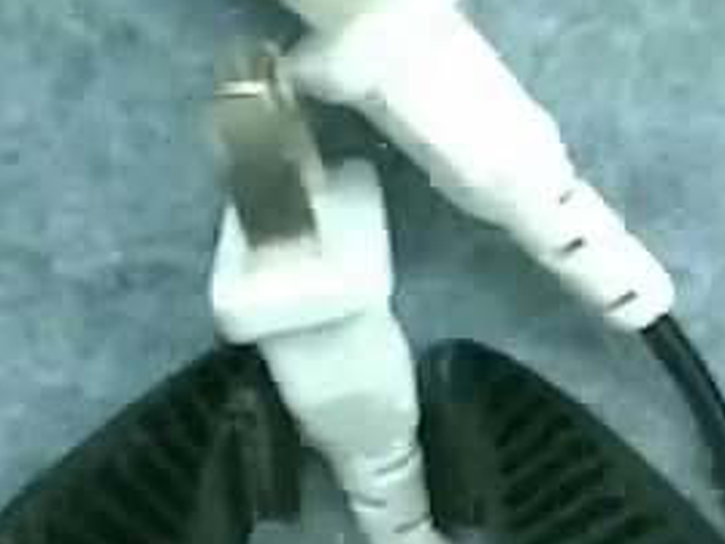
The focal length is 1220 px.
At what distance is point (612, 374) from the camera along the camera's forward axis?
13.1 centimetres

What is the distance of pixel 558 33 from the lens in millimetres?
121

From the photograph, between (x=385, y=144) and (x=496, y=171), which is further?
(x=385, y=144)

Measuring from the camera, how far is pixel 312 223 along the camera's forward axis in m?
0.10

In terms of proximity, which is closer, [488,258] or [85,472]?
[85,472]

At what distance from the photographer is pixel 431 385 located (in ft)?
0.39

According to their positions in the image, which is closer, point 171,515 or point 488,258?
point 171,515

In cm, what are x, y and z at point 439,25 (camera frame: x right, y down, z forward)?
(0.6, -2.1, 10.1)

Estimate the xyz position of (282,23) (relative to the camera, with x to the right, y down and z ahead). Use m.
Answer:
(-0.008, -0.024, 0.117)

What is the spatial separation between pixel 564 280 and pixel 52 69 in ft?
0.17

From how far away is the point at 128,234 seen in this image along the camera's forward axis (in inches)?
4.58

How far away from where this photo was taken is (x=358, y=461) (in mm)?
114

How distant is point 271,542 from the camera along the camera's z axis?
13.2cm

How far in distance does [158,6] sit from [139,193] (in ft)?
0.06

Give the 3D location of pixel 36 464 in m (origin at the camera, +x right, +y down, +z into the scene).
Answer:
(-0.030, 0.017, 0.117)

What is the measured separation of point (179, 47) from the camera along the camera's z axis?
0.378ft

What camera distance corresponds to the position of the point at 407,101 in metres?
0.10

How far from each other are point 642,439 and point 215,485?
5.0cm

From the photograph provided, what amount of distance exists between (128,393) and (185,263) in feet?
0.04

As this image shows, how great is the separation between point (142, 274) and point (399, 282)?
0.03 meters

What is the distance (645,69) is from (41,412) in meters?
0.07
